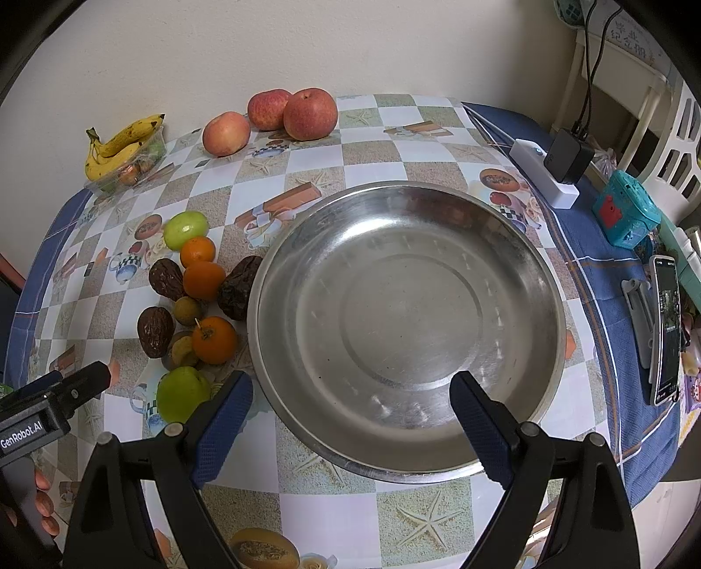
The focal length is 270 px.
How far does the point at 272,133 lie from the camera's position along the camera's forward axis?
0.352 meters

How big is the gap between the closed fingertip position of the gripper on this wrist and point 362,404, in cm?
5.7

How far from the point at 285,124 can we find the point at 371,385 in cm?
33.9

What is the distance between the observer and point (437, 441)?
15.2cm

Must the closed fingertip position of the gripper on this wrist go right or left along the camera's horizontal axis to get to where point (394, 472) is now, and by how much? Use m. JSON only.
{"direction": "right", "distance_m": 0.024}

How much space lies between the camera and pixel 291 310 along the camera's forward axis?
20.1 cm

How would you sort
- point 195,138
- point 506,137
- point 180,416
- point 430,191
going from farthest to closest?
point 195,138, point 506,137, point 430,191, point 180,416

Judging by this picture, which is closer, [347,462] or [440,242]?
[347,462]

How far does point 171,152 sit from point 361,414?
0.548 metres

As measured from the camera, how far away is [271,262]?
0.195 meters

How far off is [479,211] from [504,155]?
0.188m

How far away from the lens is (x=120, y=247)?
269 mm

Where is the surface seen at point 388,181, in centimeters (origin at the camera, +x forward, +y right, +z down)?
(22.5, 3.6, -10.8)

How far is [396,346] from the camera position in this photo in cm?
19.3

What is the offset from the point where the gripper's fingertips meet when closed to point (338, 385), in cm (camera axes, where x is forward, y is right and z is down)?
(5.2, -0.9, 2.2)

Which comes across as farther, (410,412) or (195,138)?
(195,138)

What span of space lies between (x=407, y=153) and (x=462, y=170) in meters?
0.068

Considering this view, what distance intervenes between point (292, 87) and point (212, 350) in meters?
0.464

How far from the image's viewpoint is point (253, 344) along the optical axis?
16.5cm

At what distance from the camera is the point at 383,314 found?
0.205m

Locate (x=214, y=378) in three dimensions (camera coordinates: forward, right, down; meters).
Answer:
(0.188, -0.106, 0.062)

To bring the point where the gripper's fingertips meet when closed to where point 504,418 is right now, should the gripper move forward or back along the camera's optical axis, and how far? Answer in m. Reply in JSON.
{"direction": "back", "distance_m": 0.057}

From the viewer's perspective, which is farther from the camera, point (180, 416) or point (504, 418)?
point (180, 416)

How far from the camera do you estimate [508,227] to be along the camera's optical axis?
0.198 meters

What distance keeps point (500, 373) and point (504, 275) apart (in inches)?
3.37

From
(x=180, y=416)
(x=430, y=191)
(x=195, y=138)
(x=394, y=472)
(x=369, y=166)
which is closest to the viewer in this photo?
(x=394, y=472)

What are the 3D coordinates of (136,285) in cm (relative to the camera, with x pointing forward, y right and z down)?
(23.7, -24.4, -1.8)
